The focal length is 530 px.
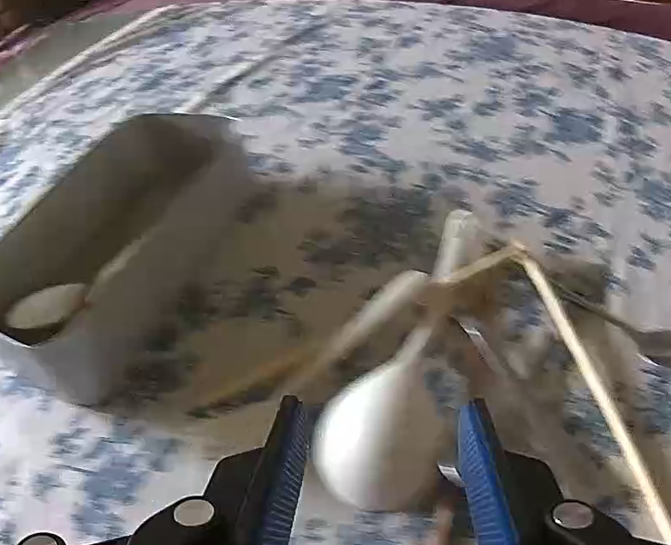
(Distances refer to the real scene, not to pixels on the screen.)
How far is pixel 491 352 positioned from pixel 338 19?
0.531 meters

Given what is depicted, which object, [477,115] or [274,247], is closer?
[274,247]

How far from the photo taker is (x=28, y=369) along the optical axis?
25.7 cm

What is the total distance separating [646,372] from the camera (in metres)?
0.231

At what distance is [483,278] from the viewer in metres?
0.285

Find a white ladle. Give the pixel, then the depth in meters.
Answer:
(378,444), 0.206 meters

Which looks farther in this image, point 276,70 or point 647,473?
point 276,70

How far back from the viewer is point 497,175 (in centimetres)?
35.6

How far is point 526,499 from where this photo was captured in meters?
0.078

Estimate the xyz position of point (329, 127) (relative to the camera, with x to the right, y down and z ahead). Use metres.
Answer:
(-0.006, -0.121, 0.428)

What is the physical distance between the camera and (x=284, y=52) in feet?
1.853

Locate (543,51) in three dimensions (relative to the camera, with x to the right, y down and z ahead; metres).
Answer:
(0.221, -0.242, 0.504)

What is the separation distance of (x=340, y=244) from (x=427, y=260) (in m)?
0.056

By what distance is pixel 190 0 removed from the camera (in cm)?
124.9

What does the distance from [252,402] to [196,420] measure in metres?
0.031

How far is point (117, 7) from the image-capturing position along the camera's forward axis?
138.1cm

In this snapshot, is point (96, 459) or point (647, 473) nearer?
point (647, 473)

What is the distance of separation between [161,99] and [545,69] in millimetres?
400
